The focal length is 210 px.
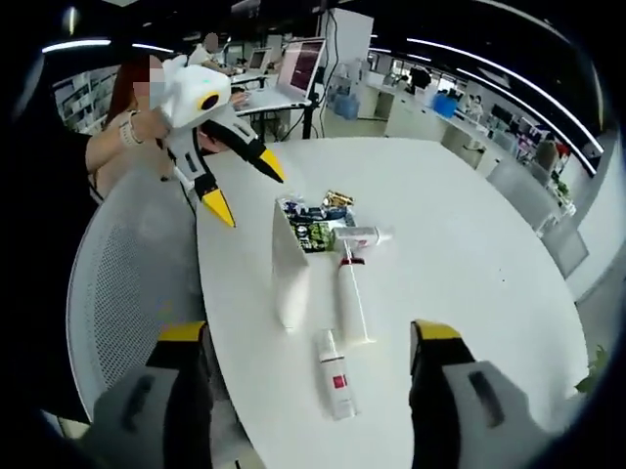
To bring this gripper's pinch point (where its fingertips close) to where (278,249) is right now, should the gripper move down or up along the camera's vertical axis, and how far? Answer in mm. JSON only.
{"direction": "up", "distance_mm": 43}

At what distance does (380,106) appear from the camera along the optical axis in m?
3.187

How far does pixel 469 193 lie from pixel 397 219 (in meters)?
0.416

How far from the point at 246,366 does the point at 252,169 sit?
45.2 cm

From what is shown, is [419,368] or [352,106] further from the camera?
[352,106]

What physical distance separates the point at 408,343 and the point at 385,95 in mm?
4006

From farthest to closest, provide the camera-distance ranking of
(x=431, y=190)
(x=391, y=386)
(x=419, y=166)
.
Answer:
(x=419, y=166), (x=431, y=190), (x=391, y=386)

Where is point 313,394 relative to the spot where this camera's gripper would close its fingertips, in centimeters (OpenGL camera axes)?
(-0.8, -14.2, -6.8)

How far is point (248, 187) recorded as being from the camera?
45.1 cm

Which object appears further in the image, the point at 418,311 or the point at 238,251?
the point at 238,251

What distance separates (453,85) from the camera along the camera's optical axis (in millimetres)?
3167

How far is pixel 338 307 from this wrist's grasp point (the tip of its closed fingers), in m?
0.165

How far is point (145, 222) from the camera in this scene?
234 mm

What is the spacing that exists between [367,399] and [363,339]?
0.087m

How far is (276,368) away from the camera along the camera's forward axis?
21.5cm

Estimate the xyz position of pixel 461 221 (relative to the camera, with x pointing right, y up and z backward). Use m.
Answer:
(0.407, 0.034, -0.450)

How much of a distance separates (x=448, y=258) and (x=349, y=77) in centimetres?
403.1

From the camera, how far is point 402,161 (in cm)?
63.0

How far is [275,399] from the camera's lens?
0.613 ft

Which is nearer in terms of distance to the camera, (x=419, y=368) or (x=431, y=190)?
(x=419, y=368)

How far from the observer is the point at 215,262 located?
31.2cm

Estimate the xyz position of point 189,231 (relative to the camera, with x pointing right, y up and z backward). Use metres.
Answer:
(-0.235, 0.005, -0.349)

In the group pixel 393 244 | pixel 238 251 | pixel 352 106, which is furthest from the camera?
pixel 352 106

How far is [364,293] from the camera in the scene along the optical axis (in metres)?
0.299

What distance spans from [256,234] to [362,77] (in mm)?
3815

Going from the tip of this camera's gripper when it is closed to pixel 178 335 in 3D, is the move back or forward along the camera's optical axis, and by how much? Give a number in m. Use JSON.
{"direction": "back", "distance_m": 0.050}

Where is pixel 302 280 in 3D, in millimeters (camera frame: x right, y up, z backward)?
(-5, -30, -131)
